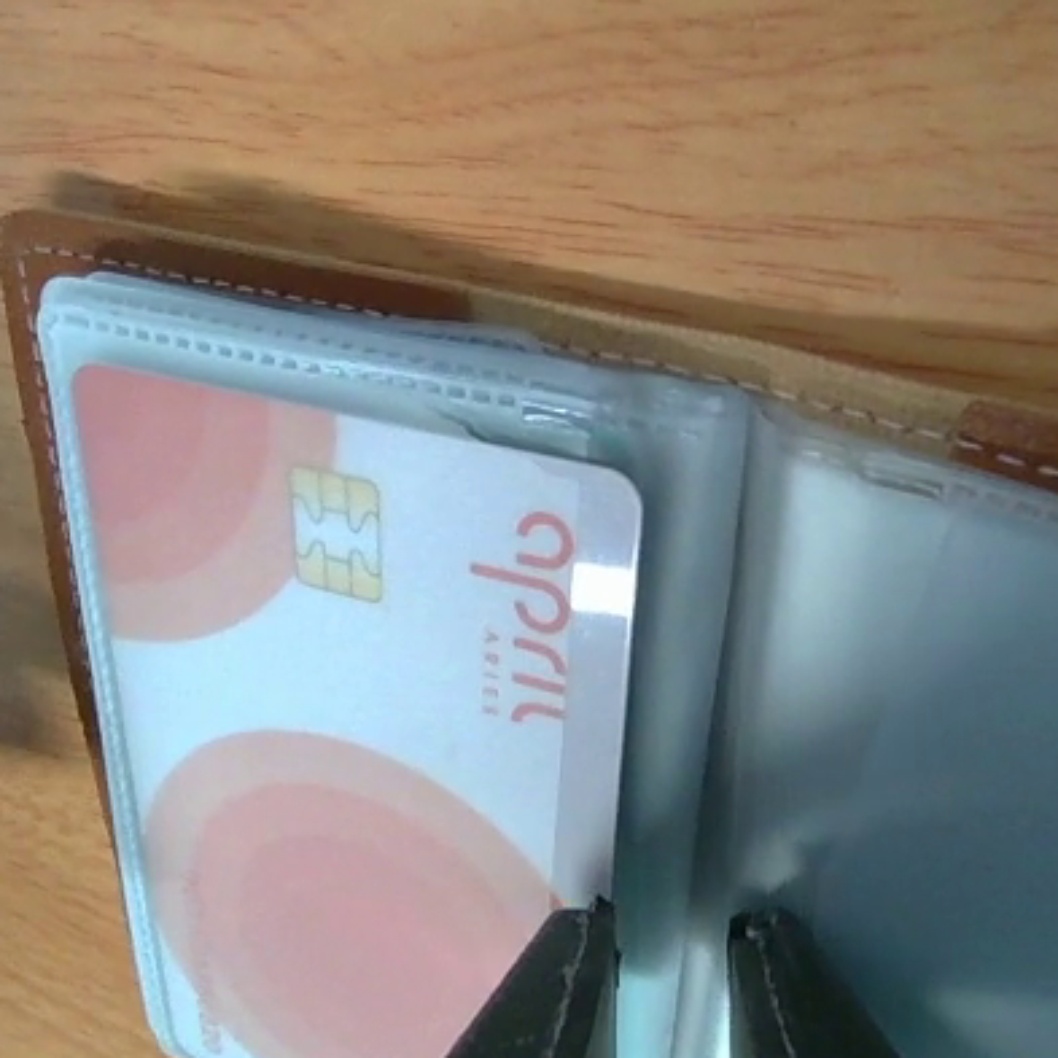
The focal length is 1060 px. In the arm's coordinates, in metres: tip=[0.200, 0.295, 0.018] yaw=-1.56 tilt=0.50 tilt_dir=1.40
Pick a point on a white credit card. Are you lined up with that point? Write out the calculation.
White credit card: pixel (359, 623)
Spot straight below the gripper: (672, 964)
Offset right in the image ≈ -0.027 m
Offset up in the image ≈ 0.030 m
Image right, in the arm's axes = (cos(yaw), sin(yaw)) = (cos(-1.56), sin(-1.56)) = (0.011, -1.000)
Image up, in the arm's axes = (-sin(yaw), cos(yaw)) = (1.000, 0.011)
Move = offset right × image right + offset up × image up = -0.027 × (0.011, -1.000) + 0.030 × (1.000, 0.011) = (0.030, 0.027) m
New position = tip + move = (0.200, 0.295) + (0.030, 0.027) = (0.230, 0.322) m
Length of the move = √(0.030² + 0.027²) = 0.040 m
Lined up (within 0.02 m)? 0.040 ≥ 0.02, so no
